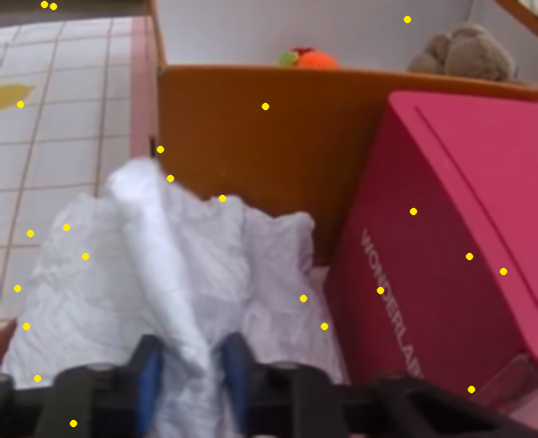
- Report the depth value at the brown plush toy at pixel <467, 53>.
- Around 26.9 centimetres
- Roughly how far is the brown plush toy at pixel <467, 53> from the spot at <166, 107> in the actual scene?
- Around 19.7 centimetres
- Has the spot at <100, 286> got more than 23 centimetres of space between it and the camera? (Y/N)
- N
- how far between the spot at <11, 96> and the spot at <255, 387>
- Around 33.5 centimetres
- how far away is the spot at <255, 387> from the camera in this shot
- Around 10.0 centimetres
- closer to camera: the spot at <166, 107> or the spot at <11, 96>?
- The spot at <166, 107>
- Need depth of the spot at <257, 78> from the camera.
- Around 17.1 centimetres
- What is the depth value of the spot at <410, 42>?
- Around 40.8 centimetres
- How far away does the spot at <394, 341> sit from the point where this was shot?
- Around 17.8 centimetres
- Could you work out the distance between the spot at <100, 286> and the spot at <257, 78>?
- Around 9.2 centimetres
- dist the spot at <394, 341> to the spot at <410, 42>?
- Around 31.8 centimetres
